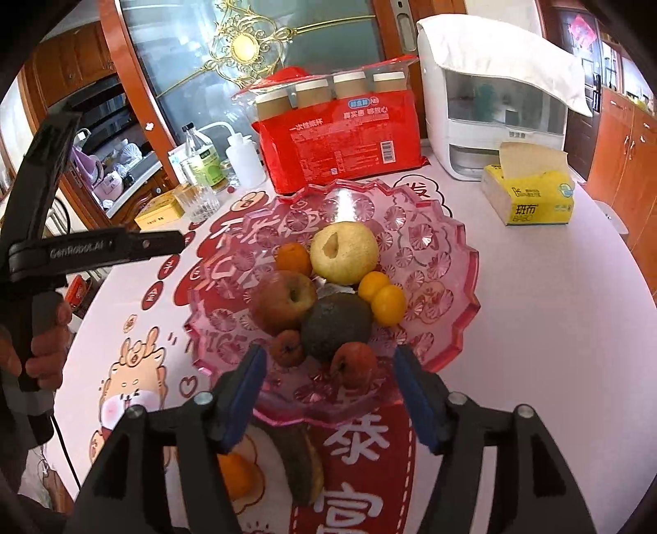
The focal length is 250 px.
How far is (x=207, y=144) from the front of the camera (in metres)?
0.490

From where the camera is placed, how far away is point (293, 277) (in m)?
0.229

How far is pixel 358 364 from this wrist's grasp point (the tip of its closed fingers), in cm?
3.2

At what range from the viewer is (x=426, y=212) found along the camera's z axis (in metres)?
0.241

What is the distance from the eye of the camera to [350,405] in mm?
137

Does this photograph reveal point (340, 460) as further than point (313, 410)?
Yes

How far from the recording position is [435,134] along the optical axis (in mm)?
348

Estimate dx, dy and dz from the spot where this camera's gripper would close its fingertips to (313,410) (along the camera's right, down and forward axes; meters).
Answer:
(-0.011, 0.042, 0.012)

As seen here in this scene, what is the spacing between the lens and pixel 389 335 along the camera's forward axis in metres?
0.218

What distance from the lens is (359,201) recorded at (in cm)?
29.4

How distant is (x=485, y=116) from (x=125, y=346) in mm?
675

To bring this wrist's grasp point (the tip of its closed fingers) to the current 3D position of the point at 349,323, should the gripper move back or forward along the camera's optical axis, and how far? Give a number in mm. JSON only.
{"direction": "forward", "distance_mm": 52}

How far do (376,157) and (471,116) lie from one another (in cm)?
18.1

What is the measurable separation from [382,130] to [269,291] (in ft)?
1.071

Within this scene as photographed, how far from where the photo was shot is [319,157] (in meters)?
0.386

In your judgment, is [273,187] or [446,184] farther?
[273,187]

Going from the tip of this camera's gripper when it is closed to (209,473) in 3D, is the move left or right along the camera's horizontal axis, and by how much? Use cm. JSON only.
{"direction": "left", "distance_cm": 3.2}

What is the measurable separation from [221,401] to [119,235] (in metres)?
0.103

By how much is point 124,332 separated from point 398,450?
447 millimetres

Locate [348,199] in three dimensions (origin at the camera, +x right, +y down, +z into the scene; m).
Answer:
(0.023, -0.103, 0.298)

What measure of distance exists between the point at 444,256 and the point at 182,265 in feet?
1.341

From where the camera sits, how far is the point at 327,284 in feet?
0.922

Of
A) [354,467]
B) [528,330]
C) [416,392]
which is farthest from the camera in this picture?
[528,330]

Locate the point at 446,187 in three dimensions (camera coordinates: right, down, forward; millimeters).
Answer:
(193, -158, 363)

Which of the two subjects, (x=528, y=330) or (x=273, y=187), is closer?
(x=528, y=330)

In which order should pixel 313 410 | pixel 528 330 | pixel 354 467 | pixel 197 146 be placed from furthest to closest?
1. pixel 197 146
2. pixel 528 330
3. pixel 354 467
4. pixel 313 410

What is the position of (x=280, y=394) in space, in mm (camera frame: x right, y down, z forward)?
(-35, 80, 166)
